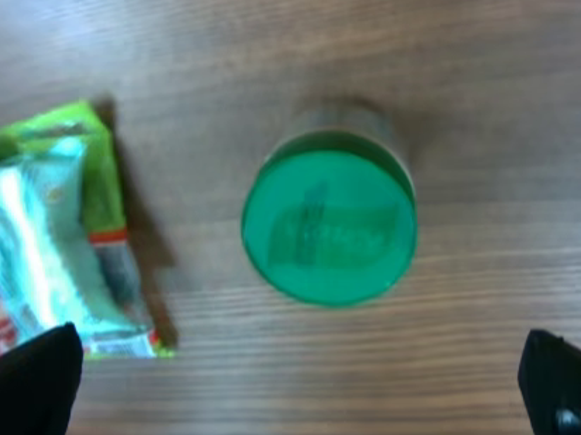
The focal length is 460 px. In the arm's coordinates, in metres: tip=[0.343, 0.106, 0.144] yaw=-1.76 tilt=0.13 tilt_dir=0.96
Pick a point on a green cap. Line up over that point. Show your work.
Green cap: at (327, 217)
Going straight down, the gripper lands at: (326, 208)
Gap right in the picture ≈ 0.001 m
Gap up in the picture ≈ -0.003 m
Picture right, in the arm's axes = (cos(yaw), sin(yaw)) = (cos(-1.76), sin(-1.76)) = (-0.188, -0.982)
Picture up, in the arm's axes = (-sin(yaw), cos(yaw)) = (0.982, -0.188)
Move = gap right × picture right + gap up × picture up = 0.001 × (-0.188, -0.982) + (-0.003) × (0.982, -0.188) = (-0.003, 0.000) m
Goal = tip + move = (0.343, 0.106) + (-0.003, 0.000) = (0.340, 0.106) m
Length of the move = √((-0.003)² + 0.000²) = 0.003 m
Lined up before moving (within 0.02 m)? 0.003 < 0.02, so yes
